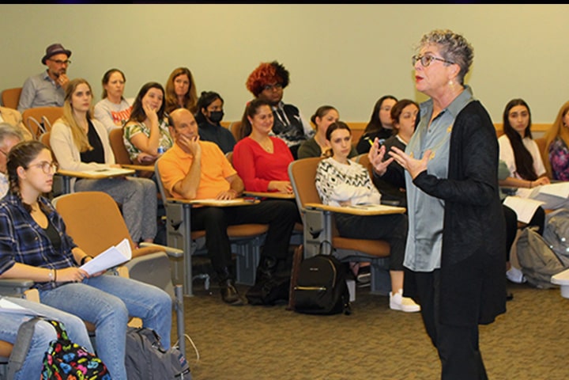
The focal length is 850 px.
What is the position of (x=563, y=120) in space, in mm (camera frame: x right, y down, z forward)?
(2060, -511, 6273)

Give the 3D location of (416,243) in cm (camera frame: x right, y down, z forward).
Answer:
(43, 18, 279)

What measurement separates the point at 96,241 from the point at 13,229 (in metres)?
0.58

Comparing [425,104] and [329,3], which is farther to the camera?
[329,3]

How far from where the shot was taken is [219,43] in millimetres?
8461

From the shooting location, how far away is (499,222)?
2.69 meters

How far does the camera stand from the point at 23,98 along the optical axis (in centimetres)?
776

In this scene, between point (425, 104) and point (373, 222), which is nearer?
point (425, 104)

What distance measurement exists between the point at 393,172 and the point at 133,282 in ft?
4.07

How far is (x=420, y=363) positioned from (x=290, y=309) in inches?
46.7

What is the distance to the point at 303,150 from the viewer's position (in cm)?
614

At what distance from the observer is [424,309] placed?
283cm

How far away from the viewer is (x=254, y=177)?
5781 millimetres

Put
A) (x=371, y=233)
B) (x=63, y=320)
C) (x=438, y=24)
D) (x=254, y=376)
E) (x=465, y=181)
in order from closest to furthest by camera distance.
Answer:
(x=465, y=181)
(x=63, y=320)
(x=254, y=376)
(x=371, y=233)
(x=438, y=24)

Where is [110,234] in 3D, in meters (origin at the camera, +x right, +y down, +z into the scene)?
(-0.81, 0.21, 3.93)

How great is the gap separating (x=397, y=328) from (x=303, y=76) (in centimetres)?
404

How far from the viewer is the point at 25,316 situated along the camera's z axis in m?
3.10

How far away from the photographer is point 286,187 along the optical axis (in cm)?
566

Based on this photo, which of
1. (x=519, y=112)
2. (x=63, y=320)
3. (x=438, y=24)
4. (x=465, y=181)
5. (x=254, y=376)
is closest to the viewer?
(x=465, y=181)

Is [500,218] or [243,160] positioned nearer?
[500,218]

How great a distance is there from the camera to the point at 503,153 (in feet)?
20.4

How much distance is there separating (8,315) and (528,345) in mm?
2538

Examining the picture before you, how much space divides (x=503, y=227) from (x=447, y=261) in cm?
22
